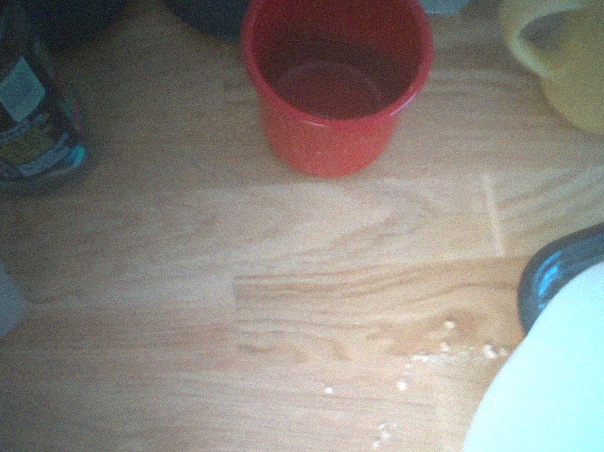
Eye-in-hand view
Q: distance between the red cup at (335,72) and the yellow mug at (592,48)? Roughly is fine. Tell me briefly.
I'd say 133 mm.

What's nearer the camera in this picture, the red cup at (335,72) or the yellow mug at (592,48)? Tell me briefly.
It looks like the yellow mug is nearer.

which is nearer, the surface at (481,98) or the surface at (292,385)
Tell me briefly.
The surface at (292,385) is closer to the camera.

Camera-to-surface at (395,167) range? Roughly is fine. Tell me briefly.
I'd estimate 362 mm.

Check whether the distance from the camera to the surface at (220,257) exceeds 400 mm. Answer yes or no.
No

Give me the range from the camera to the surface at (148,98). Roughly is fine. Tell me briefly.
That's 371 mm.

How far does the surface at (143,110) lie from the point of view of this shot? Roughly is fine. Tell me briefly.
368 mm.

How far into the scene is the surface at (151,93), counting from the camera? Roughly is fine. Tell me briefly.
Somewhere near 371 mm.

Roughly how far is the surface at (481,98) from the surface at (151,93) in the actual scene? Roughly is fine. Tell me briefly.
roughly 187 mm

